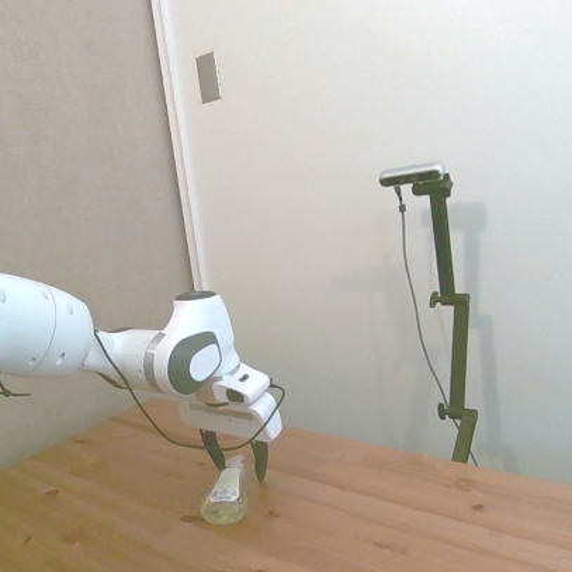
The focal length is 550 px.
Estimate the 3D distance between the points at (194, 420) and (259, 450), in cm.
13.2
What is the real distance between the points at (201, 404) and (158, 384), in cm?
17.0
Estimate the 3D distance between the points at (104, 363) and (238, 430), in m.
0.253
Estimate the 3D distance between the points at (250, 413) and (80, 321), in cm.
36.3
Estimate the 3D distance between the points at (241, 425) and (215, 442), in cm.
10.0
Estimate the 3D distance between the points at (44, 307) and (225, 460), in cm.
53.5
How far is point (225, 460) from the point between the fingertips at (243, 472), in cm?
4.4
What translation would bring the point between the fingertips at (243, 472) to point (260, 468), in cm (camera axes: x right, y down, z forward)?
2.8, -1.9, -5.0
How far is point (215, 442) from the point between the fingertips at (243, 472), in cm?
7.6
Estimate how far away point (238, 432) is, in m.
0.926
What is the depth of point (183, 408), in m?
0.985
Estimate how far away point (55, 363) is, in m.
0.610
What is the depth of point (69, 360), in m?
0.621
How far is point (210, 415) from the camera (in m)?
0.950
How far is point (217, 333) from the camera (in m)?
0.851
